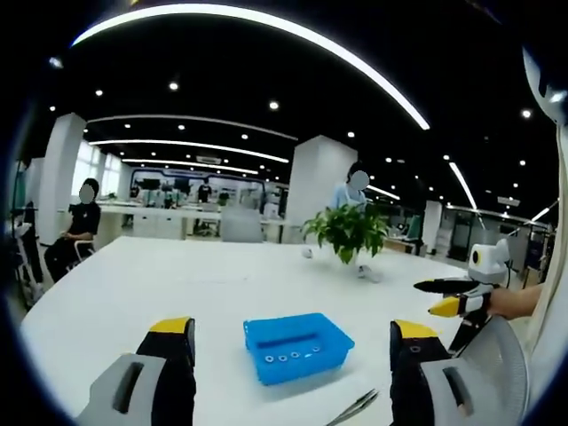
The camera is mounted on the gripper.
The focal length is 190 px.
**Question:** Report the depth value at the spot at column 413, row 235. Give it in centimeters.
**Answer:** 168.3

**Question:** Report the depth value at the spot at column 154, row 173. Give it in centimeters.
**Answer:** 419.8

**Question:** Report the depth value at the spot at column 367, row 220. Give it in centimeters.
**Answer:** 74.6

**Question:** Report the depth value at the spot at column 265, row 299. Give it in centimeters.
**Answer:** 50.0

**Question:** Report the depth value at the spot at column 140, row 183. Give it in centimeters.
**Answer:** 372.3

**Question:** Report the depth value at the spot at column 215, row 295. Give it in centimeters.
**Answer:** 45.9

